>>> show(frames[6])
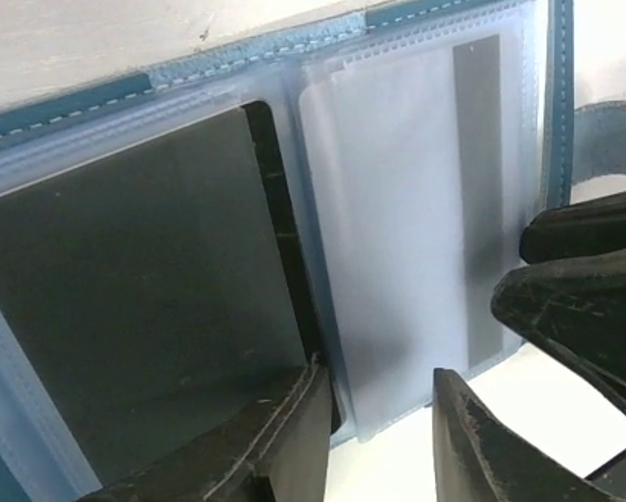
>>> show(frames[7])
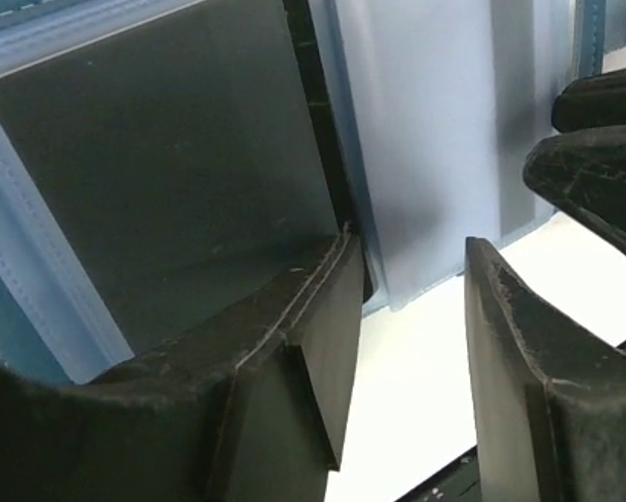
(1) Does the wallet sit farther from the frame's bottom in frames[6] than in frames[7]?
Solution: No
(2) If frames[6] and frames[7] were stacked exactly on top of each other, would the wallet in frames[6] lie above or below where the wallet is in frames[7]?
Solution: Below
